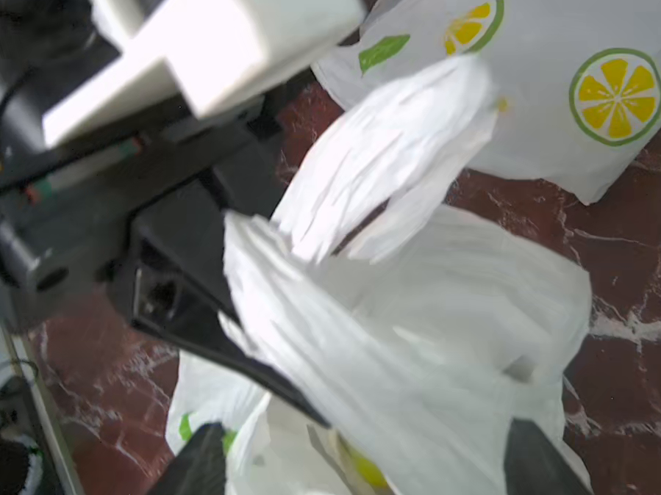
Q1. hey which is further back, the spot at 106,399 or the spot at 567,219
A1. The spot at 106,399

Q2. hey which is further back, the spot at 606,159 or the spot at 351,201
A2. The spot at 606,159

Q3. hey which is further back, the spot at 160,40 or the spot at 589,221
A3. The spot at 589,221

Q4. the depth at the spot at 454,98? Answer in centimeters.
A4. Roughly 9.9 centimetres

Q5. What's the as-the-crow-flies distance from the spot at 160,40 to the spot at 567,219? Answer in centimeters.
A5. Roughly 38.7 centimetres

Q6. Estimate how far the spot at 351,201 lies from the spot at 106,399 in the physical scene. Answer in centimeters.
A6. Roughly 48.8 centimetres

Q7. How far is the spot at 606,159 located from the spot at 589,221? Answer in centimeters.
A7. Roughly 6.0 centimetres

